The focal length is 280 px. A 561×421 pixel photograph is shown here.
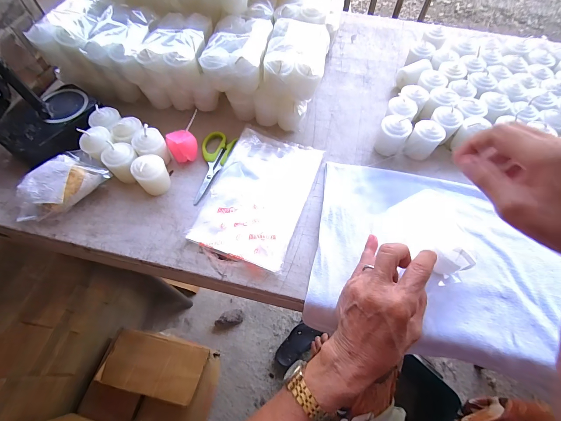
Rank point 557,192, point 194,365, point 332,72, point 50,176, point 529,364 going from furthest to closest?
point 194,365 → point 332,72 → point 50,176 → point 529,364 → point 557,192

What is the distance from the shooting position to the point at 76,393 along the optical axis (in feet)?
2.300

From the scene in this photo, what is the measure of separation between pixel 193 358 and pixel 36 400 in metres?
0.320

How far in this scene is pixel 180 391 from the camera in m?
0.693

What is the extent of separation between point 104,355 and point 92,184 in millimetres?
638

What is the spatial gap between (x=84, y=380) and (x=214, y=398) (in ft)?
1.220

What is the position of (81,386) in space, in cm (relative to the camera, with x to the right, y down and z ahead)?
(-50.4, 44.7, 71.5)

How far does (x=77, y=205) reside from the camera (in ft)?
1.132

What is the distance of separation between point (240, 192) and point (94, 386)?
0.716 metres

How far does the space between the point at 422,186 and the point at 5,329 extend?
71.5 cm

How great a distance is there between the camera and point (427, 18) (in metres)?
2.147

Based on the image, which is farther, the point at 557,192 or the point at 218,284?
the point at 218,284

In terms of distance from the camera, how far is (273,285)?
12.27 inches

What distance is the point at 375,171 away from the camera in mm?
375

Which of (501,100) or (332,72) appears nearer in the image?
(501,100)

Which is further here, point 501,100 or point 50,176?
point 501,100

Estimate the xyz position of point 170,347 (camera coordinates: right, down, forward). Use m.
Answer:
(-0.296, 0.368, 0.756)

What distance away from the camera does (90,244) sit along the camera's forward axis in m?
0.328

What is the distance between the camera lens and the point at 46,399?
0.614 meters

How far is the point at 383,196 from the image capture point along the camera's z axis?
35.6cm

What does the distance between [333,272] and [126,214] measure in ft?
0.844

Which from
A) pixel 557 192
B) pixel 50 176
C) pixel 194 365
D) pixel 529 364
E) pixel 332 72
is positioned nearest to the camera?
pixel 557 192

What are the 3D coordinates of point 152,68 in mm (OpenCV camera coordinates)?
(-162, -180, 358)
